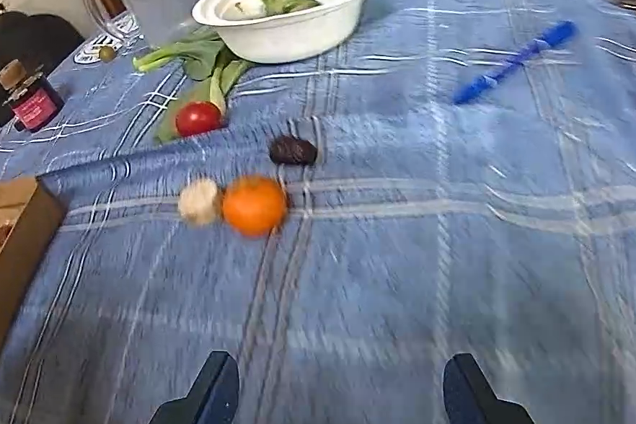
to bring the white bowl at <231, 9> to the orange at <255, 205>, closer to camera or farther from camera?
closer

Is the orange at <255, 205> slimmer than 20 mm? Yes or no?
no

In the wrist camera image, which vertical direction is the white bowl at <231, 9> from the orange at <255, 205>? Reply with down or up.
up

